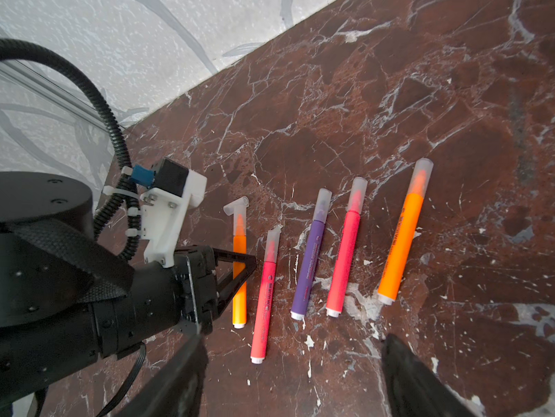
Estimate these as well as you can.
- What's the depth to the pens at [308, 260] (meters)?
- 0.252 meters
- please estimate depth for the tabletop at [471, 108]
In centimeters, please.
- 22.5 centimeters
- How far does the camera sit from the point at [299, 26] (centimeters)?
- 42.7 centimeters
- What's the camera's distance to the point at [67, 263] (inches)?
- 5.2 inches
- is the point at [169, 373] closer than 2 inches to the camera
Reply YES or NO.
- NO
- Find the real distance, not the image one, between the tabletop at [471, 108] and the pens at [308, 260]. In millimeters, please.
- 219 millimeters
